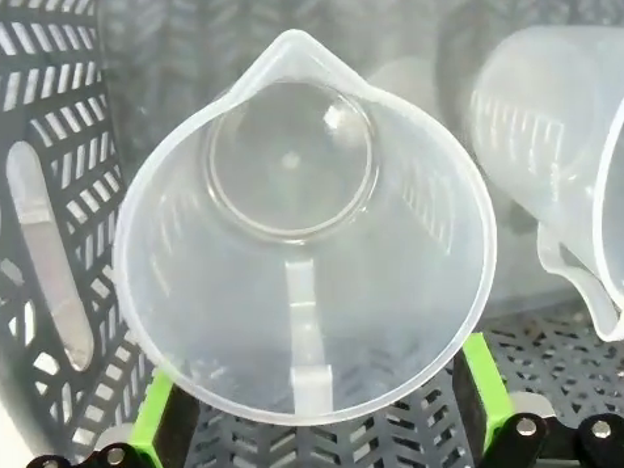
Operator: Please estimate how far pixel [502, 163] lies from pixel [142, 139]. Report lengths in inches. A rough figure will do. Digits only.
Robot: 6
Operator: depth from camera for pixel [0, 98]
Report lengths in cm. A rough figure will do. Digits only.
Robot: 12
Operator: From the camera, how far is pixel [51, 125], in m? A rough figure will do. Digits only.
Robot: 0.15
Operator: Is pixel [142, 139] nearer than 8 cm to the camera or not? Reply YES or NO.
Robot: NO
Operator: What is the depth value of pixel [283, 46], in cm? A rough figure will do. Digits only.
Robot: 9
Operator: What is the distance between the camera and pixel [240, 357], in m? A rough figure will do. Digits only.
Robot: 0.13
